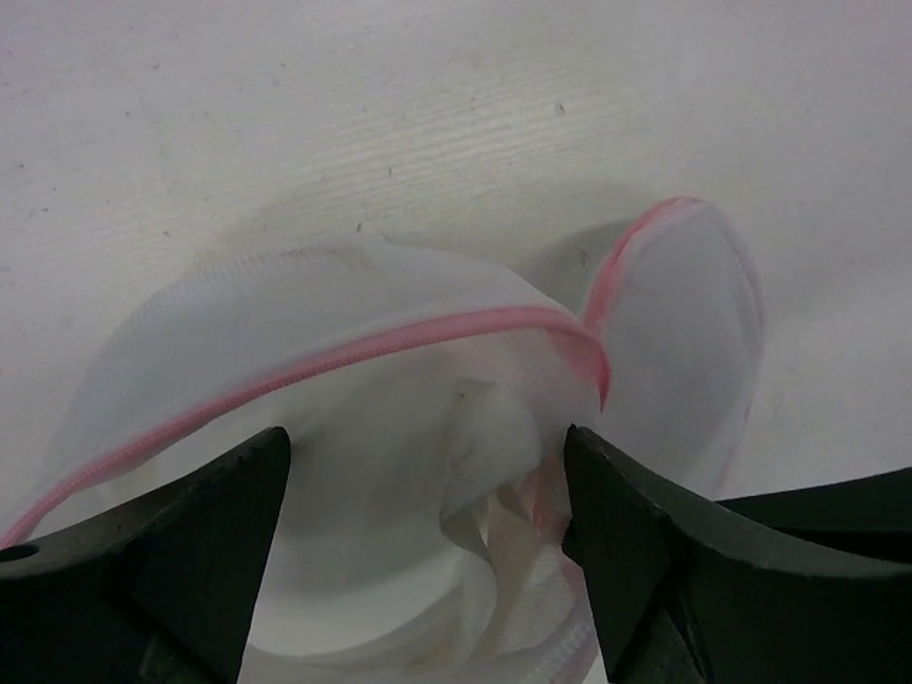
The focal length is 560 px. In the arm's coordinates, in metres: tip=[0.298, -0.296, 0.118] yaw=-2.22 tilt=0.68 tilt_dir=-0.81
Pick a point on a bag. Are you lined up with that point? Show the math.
Bag: pixel (425, 381)
Going straight down, the gripper lands at: (433, 433)
Offset right in the image ~ -0.001 m
Offset up in the image ~ 0.015 m
Image right, in the arm's axes = (cos(yaw), sin(yaw)) = (cos(-2.22), sin(-2.22)) = (-0.605, -0.797)
Image up, in the arm's axes = (-sin(yaw), cos(yaw)) = (0.797, -0.605)
Move = offset right * image right + offset up * image up = -0.001 * (-0.605, -0.797) + 0.015 * (0.797, -0.605) = (0.013, -0.008) m
New position = tip + move = (0.298, -0.296) + (0.013, -0.008) = (0.311, -0.304) m
Distance to move = sqrt(0.013**2 + (-0.008)**2) = 0.015 m
Lined up (within 0.02 m)? 0.015 < 0.02, so yes
